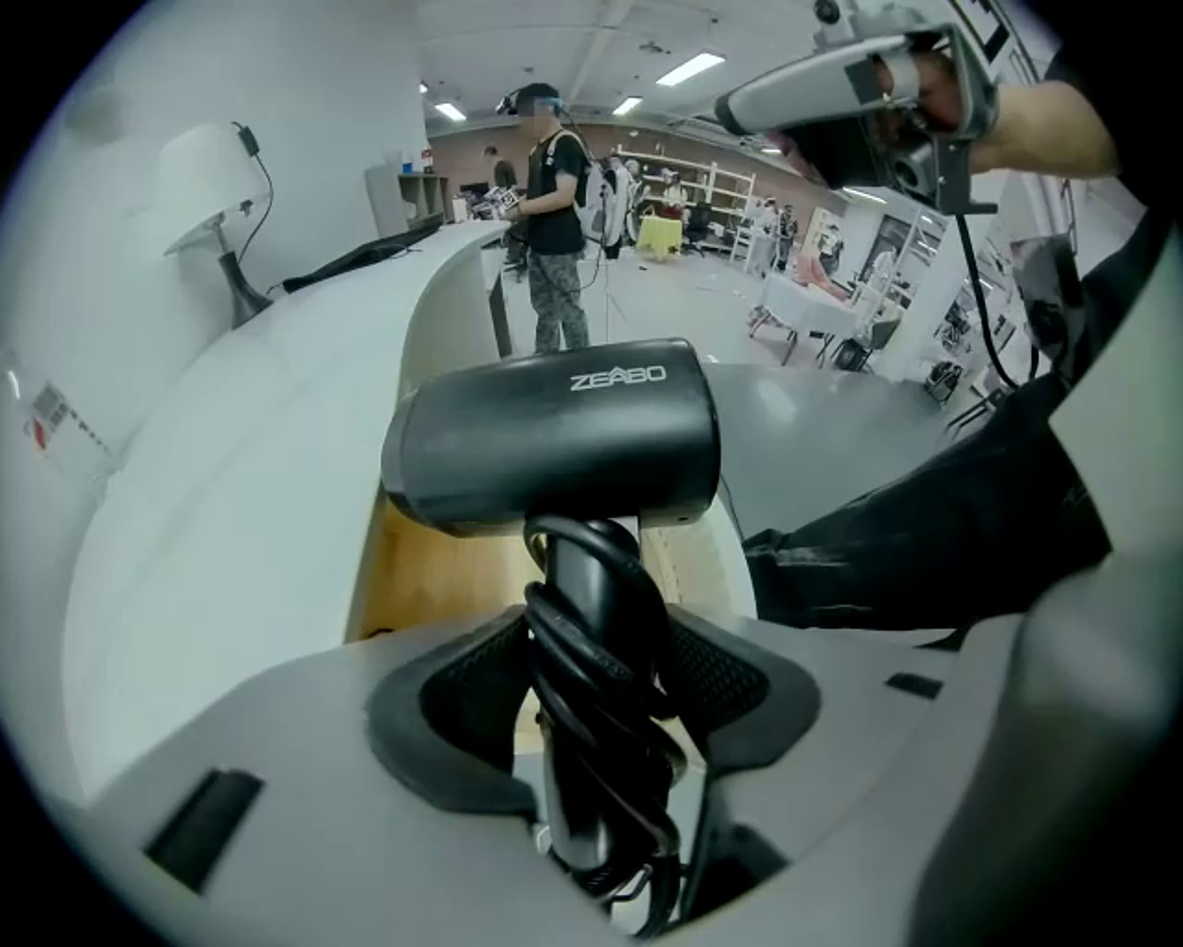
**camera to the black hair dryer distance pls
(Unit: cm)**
9.6

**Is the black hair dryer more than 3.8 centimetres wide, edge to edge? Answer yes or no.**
yes

